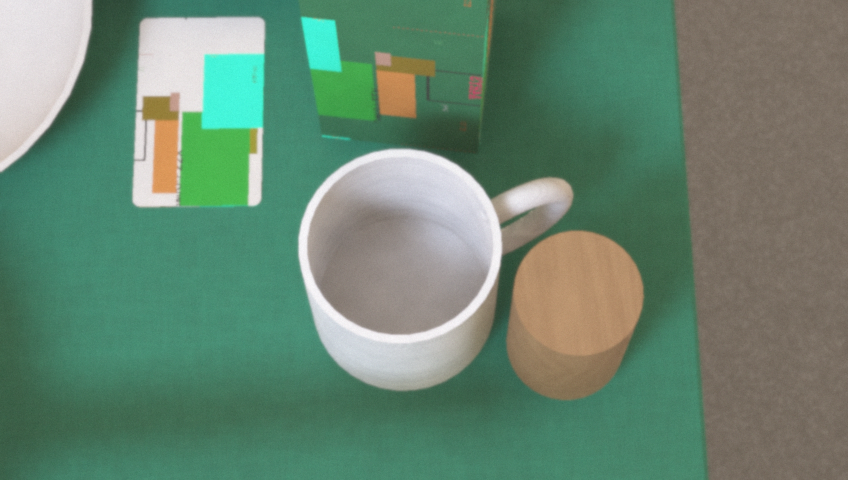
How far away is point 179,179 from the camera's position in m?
0.78

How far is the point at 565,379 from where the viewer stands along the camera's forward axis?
28.28 inches

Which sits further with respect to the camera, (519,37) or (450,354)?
(519,37)

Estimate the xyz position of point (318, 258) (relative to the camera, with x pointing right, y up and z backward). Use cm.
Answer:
(-4.2, -0.7, -73.9)

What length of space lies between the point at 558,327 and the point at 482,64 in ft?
0.33

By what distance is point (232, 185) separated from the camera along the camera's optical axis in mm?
781

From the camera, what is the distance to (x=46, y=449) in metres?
0.75

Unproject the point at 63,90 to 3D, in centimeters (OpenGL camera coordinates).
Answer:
(-14.6, 6.1, -74.9)

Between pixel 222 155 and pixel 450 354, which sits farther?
pixel 222 155

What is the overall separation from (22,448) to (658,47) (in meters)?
0.32

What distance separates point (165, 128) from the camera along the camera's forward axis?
788 mm

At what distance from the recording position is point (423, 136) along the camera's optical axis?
772mm

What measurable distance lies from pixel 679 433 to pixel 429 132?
0.16 meters

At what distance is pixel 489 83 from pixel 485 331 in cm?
11.7

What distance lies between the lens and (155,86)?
794 millimetres

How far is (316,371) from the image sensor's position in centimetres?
75.8

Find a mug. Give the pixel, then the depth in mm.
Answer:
(412, 262), 767 mm

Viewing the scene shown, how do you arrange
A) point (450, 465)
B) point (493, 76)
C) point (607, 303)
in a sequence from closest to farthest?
point (607, 303)
point (450, 465)
point (493, 76)
